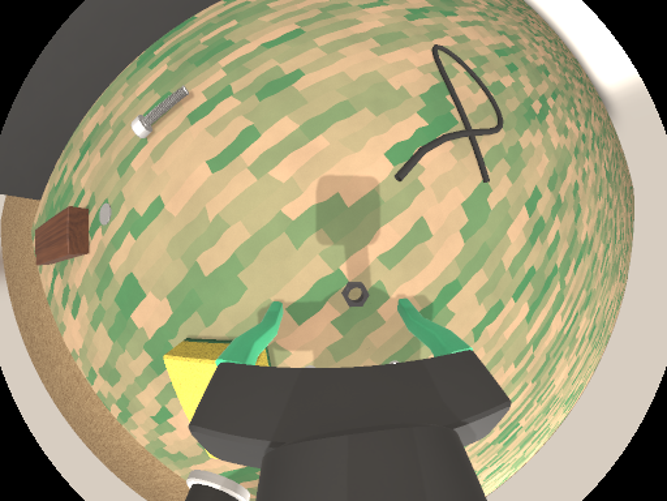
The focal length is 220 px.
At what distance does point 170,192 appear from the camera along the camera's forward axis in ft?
0.458

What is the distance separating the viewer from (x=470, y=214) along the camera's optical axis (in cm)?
16.2

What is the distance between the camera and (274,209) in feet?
0.486

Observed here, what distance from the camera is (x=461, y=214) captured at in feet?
0.529

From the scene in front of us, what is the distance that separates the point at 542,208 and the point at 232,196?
0.323 m

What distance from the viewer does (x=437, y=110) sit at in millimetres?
158

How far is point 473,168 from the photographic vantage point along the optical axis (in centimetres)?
16.2

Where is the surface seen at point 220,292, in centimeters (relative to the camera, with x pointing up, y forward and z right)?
(-3.1, 14.6, -8.3)

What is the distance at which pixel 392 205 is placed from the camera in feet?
0.510

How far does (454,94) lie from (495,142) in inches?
2.59

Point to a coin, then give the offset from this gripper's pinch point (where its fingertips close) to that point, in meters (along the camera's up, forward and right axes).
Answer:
(104, 214), offset (0.075, -0.017, -0.231)

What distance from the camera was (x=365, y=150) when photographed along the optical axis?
0.502ft

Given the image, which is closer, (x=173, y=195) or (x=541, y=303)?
(x=173, y=195)

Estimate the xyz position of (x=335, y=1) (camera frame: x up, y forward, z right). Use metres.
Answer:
(0.310, 0.146, 0.002)

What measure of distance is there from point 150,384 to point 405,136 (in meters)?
0.337

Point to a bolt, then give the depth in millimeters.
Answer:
(143,123), 119 millimeters

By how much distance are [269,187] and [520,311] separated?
0.899 ft

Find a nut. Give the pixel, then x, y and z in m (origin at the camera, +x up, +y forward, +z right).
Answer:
[362, 296], at (-0.032, 0.149, 0.020)

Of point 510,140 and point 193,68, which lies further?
point 510,140
